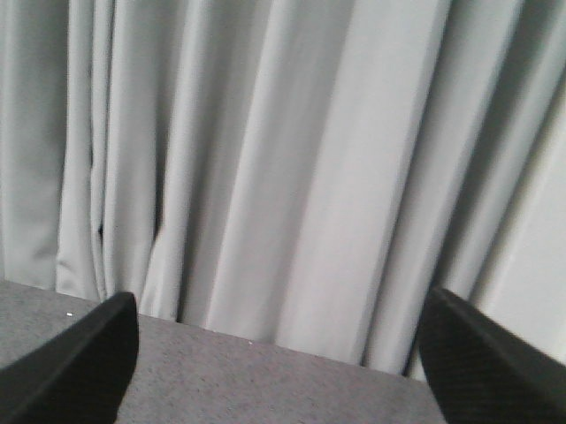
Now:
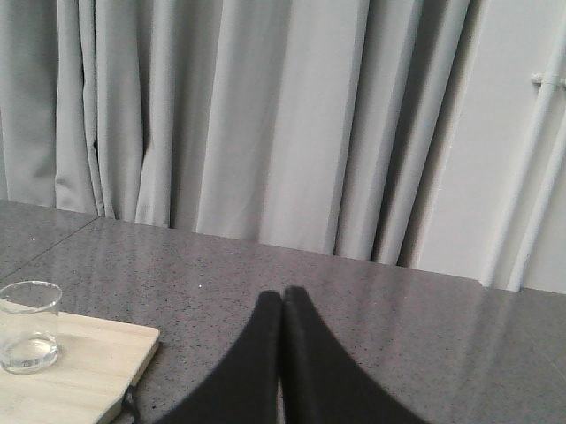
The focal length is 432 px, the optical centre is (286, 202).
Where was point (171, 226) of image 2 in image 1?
[178, 320]
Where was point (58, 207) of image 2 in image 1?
[58, 290]
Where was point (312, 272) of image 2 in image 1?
[337, 400]
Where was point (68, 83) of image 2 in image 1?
[74, 162]
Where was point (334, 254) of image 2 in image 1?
[363, 363]
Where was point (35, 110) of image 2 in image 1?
[39, 186]
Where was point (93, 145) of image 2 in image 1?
[98, 230]
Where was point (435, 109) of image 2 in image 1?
[494, 215]
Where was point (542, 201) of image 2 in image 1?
out of view
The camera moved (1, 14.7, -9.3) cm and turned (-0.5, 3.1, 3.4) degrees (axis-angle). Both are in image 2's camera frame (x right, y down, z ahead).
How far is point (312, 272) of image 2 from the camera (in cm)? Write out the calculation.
In image 1: (337, 400)
Lens distortion: small
With the camera's turn undone = (337, 400) rotated by (0.5, -3.1, -3.4) degrees = (325, 392)
Disparity in y = 392 - 272 = 120 px
Pixels from centre = 392 - 202 = 190 px
Depth = (focal length * move down - pixels from centre * move ahead) / disparity = (432 * 14.7 - 190 * (-9.3)) / 120 = (6350.4 - (-1767)) / 120 = 8117.4 / 120 = 67.6 cm
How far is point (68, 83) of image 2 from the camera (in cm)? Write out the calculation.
In image 1: (74, 162)
Lens distortion: small
With the camera's turn undone = (74, 162) rotated by (0.5, -3.1, -3.4) degrees = (42, 171)
Disparity in y = 171 - 83 = 88 px
Pixels from centre = 171 - 202 = -31 px
Depth = (focal length * move down - pixels from centre * move ahead) / disparity = (432 * 14.7 - (-31) * (-9.3)) / 88 = (6350.4 - 288.3) / 88 = 6062.1 / 88 = 68.9 cm
